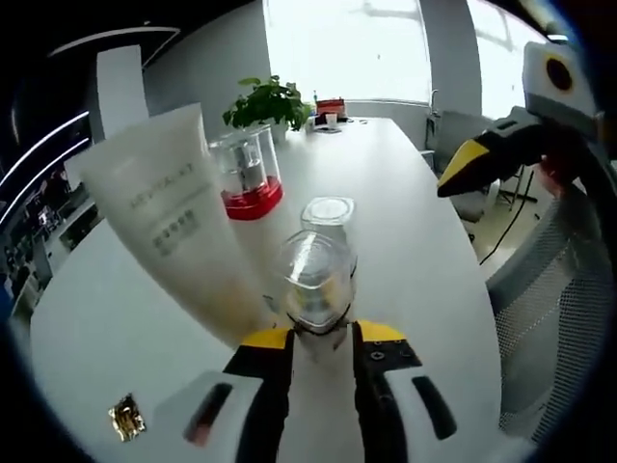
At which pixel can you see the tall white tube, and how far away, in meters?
(178, 217), 0.070 meters

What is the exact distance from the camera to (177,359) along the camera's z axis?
0.146 m

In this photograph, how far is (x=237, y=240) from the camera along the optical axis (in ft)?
0.357

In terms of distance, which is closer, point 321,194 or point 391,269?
point 391,269

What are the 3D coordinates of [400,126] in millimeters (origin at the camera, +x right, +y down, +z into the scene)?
(970, -1143, 1878)

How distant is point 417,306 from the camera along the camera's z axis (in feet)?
0.583

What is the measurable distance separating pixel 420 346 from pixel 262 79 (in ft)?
8.708

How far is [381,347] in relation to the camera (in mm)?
72

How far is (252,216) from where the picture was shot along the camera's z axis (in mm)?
113

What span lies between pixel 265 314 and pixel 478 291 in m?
0.230

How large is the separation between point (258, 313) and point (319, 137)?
0.887 meters

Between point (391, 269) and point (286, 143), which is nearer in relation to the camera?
point (391, 269)

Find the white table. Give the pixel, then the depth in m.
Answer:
(424, 251), 0.237 m

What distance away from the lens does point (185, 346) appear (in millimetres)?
159

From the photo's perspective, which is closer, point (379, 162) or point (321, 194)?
point (321, 194)

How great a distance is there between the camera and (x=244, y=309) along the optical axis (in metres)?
0.111

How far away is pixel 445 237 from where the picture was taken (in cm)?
25.0

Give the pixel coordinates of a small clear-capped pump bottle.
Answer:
[316, 280]

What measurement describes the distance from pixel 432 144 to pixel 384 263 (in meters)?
2.188

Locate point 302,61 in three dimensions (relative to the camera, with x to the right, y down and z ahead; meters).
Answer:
(-0.114, -1.913, 1.704)
